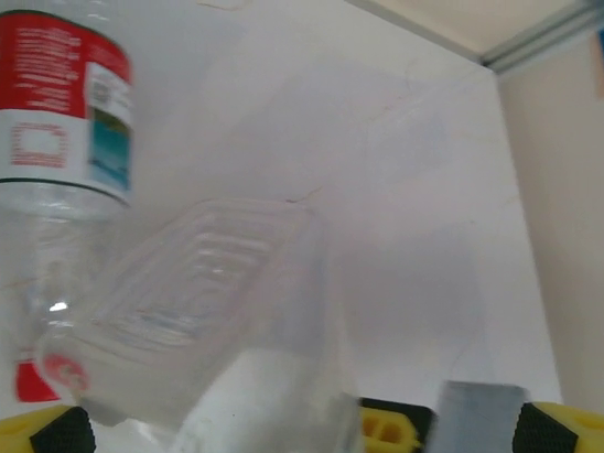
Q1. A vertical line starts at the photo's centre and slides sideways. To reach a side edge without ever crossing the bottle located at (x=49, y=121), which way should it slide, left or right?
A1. right

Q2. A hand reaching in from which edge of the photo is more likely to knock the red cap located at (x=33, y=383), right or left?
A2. left

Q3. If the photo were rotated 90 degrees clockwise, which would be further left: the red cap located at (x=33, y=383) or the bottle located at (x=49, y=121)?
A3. the red cap

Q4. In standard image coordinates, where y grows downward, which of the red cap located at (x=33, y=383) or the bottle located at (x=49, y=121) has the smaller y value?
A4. the bottle

